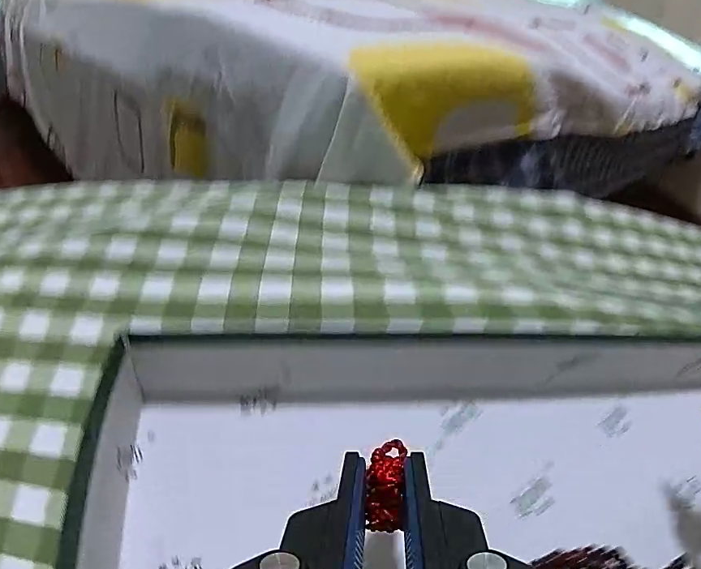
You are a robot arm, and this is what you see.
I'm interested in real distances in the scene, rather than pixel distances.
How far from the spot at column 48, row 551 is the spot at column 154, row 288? 13.0 cm
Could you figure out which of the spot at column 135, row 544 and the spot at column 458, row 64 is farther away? The spot at column 458, row 64
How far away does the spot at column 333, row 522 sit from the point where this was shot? 8.4 cm
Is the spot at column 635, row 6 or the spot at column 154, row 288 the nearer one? The spot at column 154, row 288
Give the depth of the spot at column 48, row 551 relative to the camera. 12.8 cm
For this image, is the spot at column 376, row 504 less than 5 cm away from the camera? No
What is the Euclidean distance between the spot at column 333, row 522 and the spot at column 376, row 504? 3.0 cm
